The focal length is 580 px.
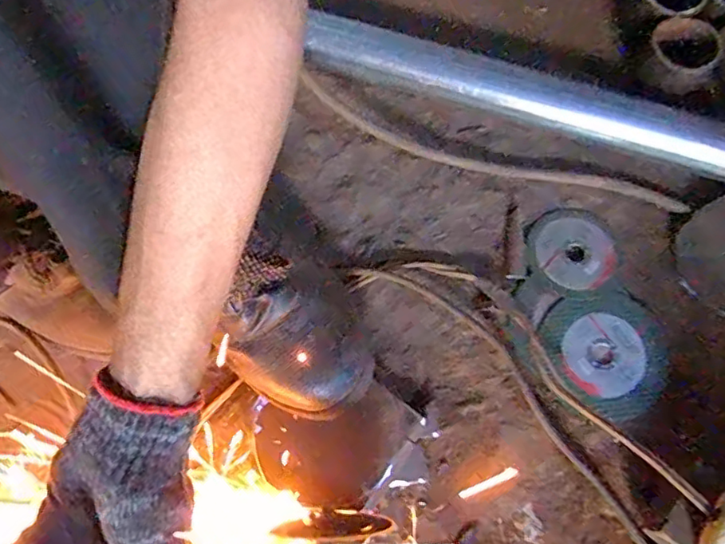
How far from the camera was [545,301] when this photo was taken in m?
0.48

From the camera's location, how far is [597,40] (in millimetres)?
557

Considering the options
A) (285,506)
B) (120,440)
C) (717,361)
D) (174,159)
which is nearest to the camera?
(174,159)

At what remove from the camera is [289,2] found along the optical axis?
0.24m

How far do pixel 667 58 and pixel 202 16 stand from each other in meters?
0.44

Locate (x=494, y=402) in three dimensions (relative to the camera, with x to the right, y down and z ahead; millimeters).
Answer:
(107, 106, 466)

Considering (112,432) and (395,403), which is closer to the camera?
(112,432)

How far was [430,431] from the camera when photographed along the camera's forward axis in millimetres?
449

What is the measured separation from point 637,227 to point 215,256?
39.3cm

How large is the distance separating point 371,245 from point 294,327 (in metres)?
0.12

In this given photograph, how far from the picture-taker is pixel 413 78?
51.5 cm

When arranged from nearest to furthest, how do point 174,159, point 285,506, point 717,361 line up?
point 174,159 < point 285,506 < point 717,361

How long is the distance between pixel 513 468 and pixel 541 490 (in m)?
0.03

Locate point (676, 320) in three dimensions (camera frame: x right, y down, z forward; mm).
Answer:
(269, 41, 488)

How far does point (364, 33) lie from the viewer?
0.52 meters

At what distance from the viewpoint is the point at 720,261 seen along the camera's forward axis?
49.4 cm

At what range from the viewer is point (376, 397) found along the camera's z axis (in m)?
0.46

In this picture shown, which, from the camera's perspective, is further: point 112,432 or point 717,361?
point 717,361

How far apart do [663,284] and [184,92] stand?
427 millimetres

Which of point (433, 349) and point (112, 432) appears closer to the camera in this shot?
point (112, 432)

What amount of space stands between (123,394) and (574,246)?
0.38 metres

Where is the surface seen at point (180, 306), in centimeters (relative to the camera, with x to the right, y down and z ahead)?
(-8.5, 1.6, 27.4)

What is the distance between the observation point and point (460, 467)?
453 mm
